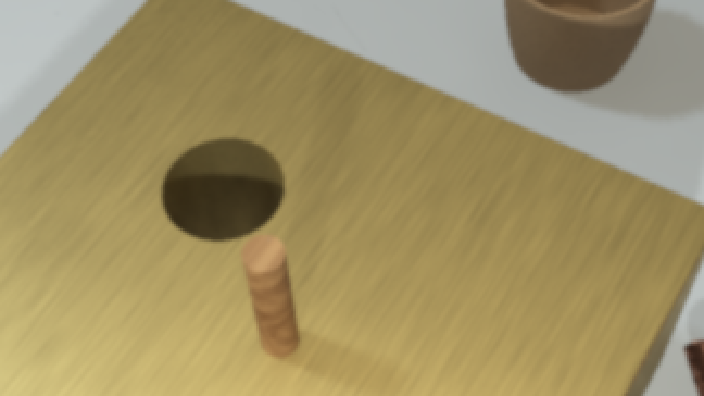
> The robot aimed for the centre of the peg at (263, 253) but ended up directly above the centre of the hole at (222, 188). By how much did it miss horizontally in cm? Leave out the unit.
4.5
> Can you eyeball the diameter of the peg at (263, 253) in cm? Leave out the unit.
0.9
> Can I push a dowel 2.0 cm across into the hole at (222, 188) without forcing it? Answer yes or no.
Yes.
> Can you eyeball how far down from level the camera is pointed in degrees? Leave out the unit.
56
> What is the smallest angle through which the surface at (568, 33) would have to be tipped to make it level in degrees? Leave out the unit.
88
